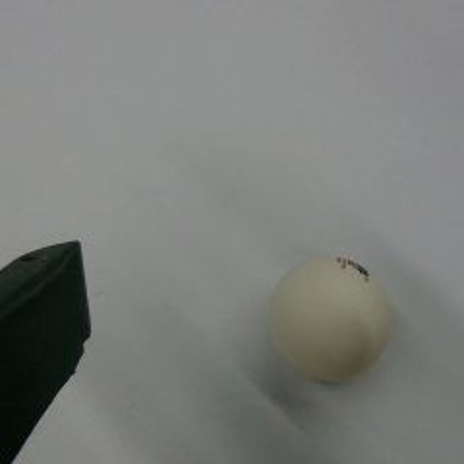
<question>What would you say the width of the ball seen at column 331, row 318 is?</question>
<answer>approximately 1.5 inches</answer>
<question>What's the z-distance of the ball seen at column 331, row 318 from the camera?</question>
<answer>approximately 5.0 inches</answer>
